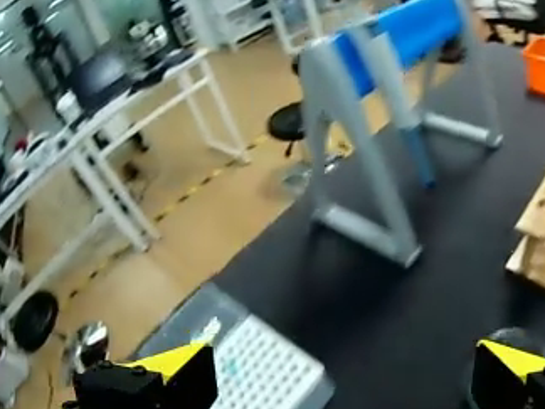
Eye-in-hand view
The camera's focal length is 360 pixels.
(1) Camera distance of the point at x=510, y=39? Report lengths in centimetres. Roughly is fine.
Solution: The depth is 227cm.
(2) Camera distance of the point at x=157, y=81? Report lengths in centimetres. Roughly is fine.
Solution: The depth is 160cm.
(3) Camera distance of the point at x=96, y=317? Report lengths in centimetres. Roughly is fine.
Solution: The depth is 167cm.
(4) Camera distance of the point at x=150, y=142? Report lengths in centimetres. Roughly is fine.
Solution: The depth is 300cm.
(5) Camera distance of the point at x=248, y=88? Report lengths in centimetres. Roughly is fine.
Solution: The depth is 313cm.
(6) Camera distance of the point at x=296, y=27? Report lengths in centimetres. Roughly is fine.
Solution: The depth is 427cm.
